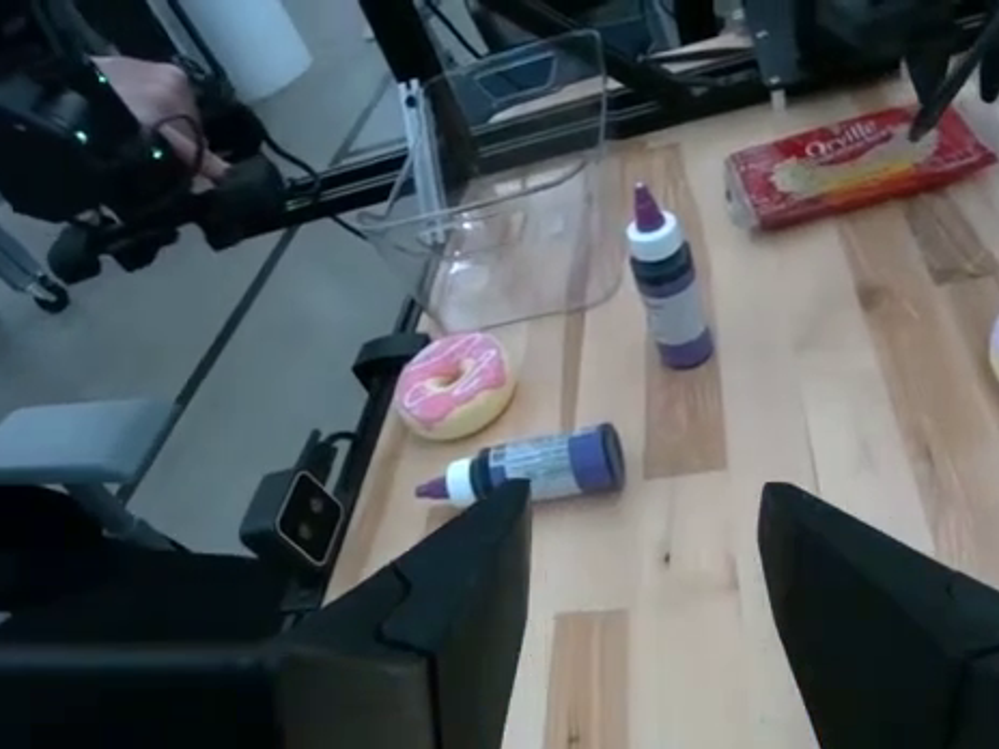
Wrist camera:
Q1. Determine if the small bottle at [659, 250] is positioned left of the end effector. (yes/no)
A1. No.

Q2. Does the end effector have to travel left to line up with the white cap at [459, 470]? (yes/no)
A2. Yes.

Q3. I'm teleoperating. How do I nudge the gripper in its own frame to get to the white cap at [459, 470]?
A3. Left: 7.9 cm, down: 12.2 cm, forward: 25.2 cm.

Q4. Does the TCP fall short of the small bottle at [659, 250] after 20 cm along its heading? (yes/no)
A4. Yes.

